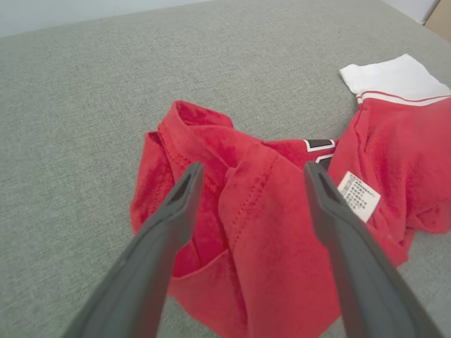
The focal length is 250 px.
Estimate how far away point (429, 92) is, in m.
0.281
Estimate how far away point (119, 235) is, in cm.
15.0
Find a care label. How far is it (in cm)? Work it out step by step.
Location: (359, 195)
Edges: (340, 183), (373, 209)
Span in pixels = sqrt((373 - 340)^2 + (209 - 183)^2) = 42 px
Actual span: about 2.6 cm
Distance = focal length * actual span / span in pixels = 250 * 2.6 / 42 = 15.5 cm
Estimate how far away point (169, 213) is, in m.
0.081
